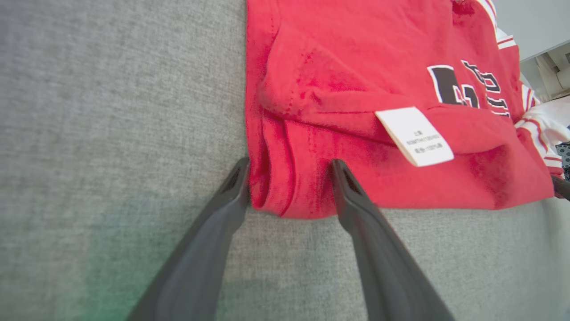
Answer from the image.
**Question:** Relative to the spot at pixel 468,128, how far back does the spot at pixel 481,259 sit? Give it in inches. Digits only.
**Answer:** 1.2

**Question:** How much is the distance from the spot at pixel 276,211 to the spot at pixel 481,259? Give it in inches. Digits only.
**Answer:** 7.4

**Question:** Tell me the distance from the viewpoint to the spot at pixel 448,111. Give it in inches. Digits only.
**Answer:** 5.3

